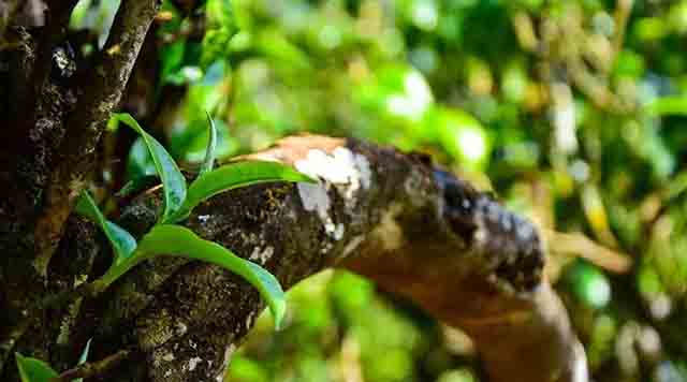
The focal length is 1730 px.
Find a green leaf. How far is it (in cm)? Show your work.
Position in the image: (203, 252)
Opposite edges: (139, 244), (280, 287)
Size in the image = sqrt((280 - 139)^2 + (287 - 244)^2) = 147 px
True size ≈ 6.5 cm
Depth = focal length * true size / size in the image = 1730 * 6.5 / 147 = 76.5 cm
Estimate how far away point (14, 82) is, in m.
0.770
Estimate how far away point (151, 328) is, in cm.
81.0
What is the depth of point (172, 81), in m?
1.020
